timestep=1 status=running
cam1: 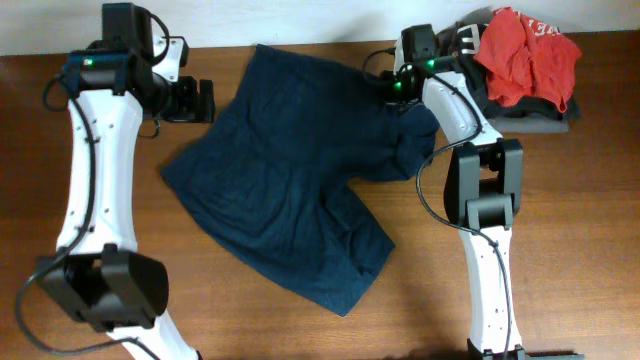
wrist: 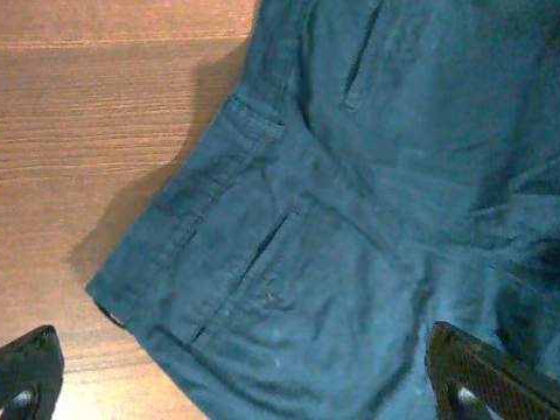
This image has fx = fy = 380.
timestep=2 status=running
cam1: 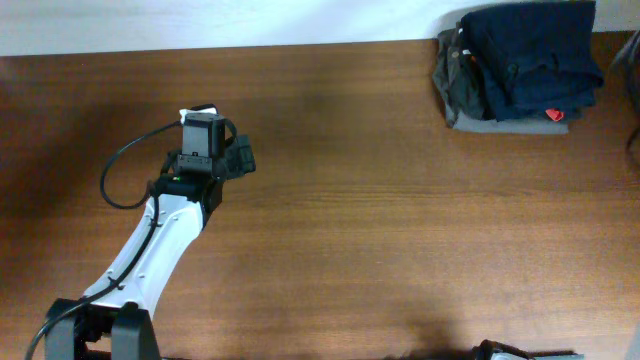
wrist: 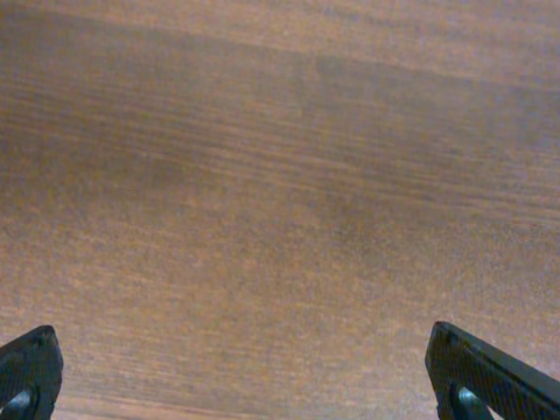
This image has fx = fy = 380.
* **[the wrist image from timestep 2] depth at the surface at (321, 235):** 0.24 metres
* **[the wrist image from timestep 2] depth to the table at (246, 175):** 0.25 metres
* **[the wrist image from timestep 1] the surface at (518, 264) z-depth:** 0.34 metres
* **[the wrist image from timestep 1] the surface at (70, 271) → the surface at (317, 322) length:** 0.22 metres
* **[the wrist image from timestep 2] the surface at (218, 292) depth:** 0.22 metres
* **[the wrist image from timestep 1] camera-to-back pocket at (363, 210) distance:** 0.34 metres
